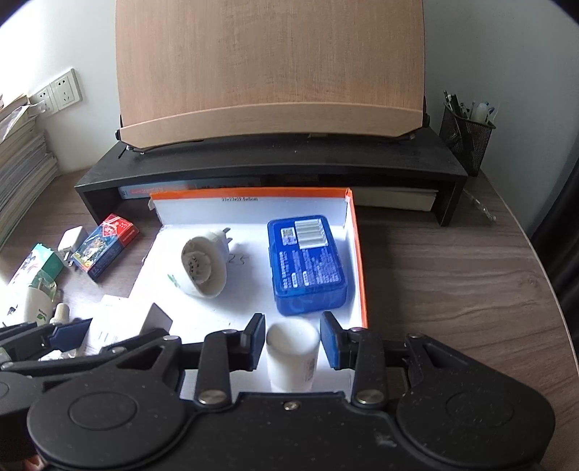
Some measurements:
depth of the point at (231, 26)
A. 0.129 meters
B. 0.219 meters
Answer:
B. 0.219 meters
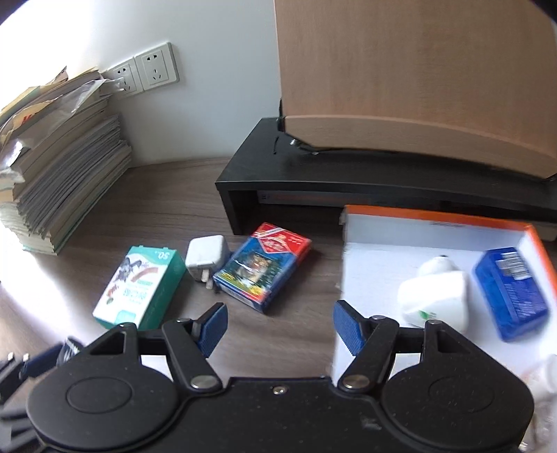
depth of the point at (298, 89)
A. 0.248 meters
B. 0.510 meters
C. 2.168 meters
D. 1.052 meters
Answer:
A. 0.248 meters
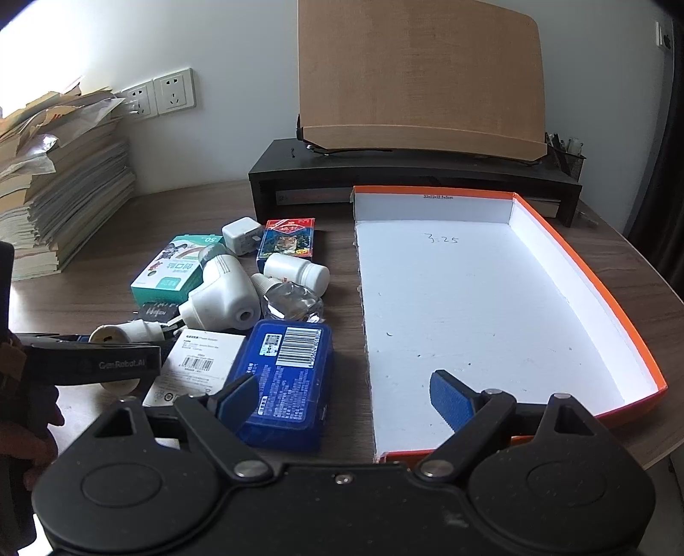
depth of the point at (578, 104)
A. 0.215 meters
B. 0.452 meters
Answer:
B. 0.452 meters
